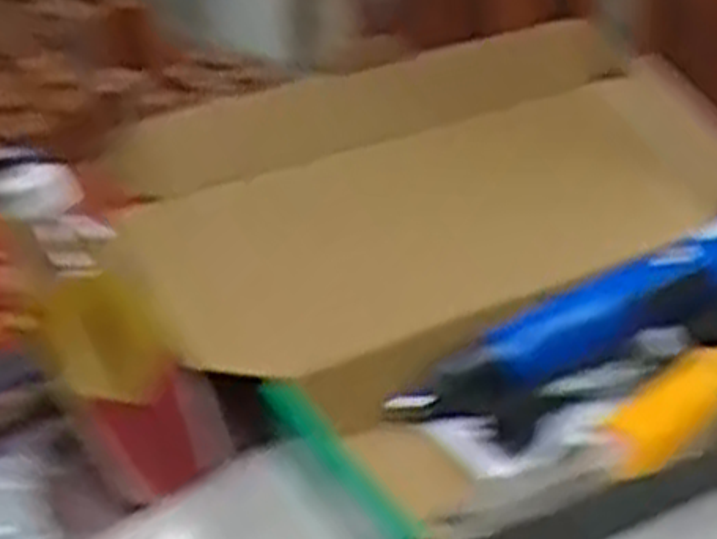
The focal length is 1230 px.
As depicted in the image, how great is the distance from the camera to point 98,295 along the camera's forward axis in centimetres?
63.6

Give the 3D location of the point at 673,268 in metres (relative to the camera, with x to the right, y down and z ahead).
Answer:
(0.169, 0.000, 0.652)

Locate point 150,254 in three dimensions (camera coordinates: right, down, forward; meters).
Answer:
(-0.115, -0.008, 0.687)

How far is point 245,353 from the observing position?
0.75m

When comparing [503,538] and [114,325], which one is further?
[114,325]

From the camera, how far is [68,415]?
0.72 m

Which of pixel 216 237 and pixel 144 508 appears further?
pixel 216 237

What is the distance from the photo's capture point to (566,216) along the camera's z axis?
2.684 ft

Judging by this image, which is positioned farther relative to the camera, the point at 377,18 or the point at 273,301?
the point at 377,18

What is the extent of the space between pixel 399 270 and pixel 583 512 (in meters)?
0.25

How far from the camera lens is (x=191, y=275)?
0.71m

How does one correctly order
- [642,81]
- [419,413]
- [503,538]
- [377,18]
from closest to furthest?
1. [503,538]
2. [419,413]
3. [642,81]
4. [377,18]

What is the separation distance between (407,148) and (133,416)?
0.820 feet

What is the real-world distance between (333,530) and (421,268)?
0.782ft

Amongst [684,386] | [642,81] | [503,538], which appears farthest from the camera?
[642,81]

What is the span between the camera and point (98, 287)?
0.63m

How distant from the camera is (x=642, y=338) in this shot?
696mm

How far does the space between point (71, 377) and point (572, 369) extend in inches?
10.91

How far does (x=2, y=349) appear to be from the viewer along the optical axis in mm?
803

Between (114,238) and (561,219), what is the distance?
1.006ft

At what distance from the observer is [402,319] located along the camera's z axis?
80.4 centimetres

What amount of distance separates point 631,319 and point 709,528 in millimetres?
134

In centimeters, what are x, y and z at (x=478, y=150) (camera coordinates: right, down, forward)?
(7.7, -7.7, 79.2)
